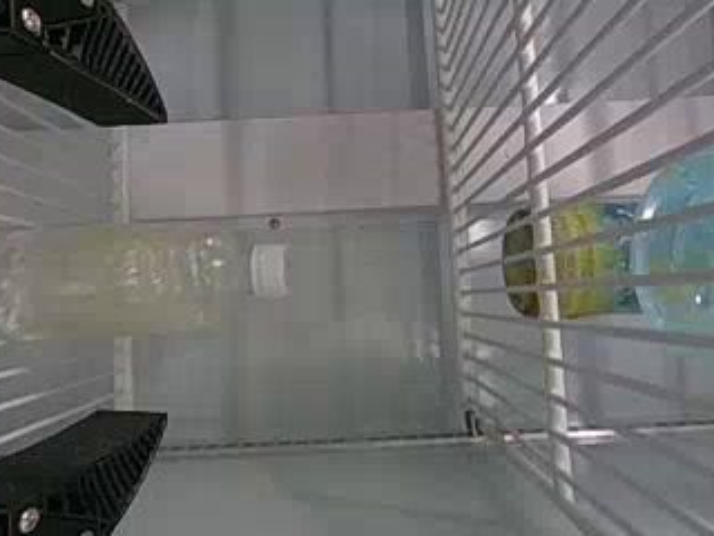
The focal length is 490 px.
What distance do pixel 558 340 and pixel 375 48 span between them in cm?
32.7

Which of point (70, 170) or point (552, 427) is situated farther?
point (70, 170)

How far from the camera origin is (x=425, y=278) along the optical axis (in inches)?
16.84

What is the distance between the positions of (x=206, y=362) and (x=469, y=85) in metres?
0.32

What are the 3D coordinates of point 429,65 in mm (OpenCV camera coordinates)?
(66, -186, 445)

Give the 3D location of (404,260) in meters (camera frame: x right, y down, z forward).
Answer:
(0.042, -0.007, 0.429)

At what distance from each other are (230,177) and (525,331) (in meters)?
0.28

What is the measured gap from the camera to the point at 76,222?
41.0 centimetres

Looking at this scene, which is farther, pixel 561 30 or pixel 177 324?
pixel 177 324

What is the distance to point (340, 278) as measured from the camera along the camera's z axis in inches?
16.71

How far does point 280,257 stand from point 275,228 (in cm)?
16.7

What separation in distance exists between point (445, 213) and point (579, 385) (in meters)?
0.19

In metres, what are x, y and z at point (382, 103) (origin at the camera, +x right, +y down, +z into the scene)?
(0.023, -0.149, 0.440)

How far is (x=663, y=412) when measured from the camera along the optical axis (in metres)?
0.41

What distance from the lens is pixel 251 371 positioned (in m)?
0.41

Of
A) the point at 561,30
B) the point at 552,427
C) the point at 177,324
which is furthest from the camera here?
the point at 177,324

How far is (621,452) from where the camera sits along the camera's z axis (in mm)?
341

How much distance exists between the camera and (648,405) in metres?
0.41

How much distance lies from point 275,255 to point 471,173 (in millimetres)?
165

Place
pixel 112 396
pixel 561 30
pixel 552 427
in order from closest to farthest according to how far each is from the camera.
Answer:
pixel 561 30 < pixel 552 427 < pixel 112 396

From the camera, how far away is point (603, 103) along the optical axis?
0.42 m

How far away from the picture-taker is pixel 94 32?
127mm
